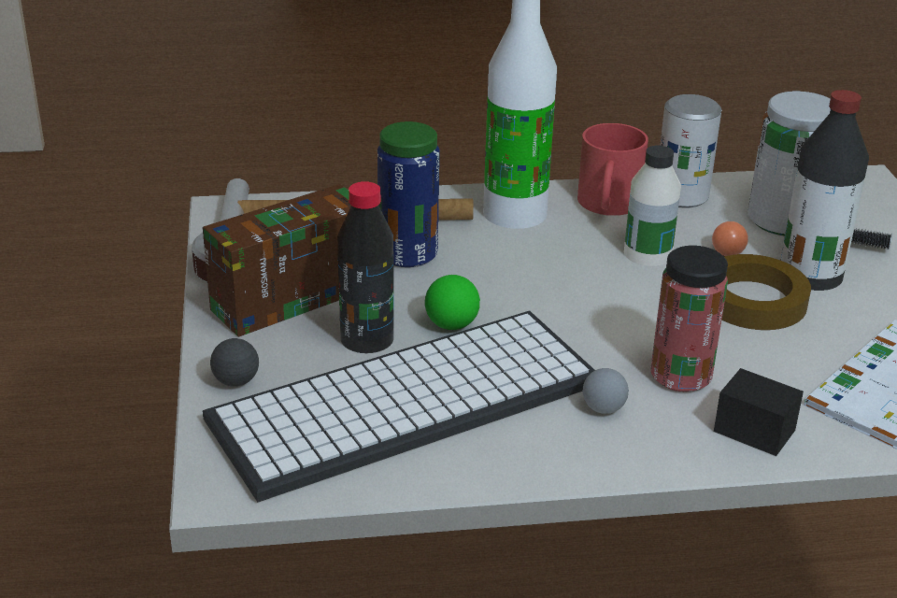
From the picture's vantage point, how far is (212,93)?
3455 mm

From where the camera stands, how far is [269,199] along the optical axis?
1577 millimetres

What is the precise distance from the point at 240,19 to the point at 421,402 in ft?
9.528

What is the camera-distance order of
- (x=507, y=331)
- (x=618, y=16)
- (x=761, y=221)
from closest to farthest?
(x=507, y=331) < (x=761, y=221) < (x=618, y=16)

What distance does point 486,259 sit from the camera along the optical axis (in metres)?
1.470

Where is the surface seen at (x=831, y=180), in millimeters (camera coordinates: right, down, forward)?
(395, -122, 1357)

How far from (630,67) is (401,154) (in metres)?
2.399

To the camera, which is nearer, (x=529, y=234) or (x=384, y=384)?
(x=384, y=384)

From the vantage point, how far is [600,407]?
121.9cm

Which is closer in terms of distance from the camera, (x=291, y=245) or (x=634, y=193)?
(x=291, y=245)

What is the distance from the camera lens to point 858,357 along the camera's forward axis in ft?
4.292

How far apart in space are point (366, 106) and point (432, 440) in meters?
2.307

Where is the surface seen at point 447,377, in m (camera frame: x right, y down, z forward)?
(-0.001, 0.075, 1.253)

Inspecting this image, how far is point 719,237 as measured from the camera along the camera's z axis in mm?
1465

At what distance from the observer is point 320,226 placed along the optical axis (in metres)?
1.330

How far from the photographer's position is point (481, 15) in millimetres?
3971

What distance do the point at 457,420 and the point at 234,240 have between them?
0.292 m
